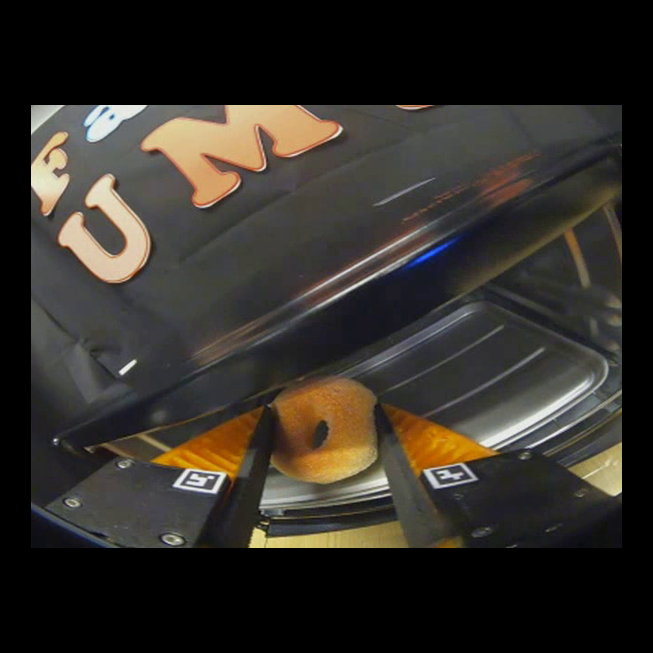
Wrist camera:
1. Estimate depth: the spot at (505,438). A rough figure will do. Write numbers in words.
thirteen centimetres
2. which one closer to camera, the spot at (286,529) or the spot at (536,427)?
the spot at (536,427)
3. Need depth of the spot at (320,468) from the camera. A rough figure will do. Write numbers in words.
twelve centimetres
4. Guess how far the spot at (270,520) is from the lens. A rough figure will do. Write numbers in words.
nineteen centimetres
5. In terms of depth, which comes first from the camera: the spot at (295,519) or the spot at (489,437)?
the spot at (489,437)
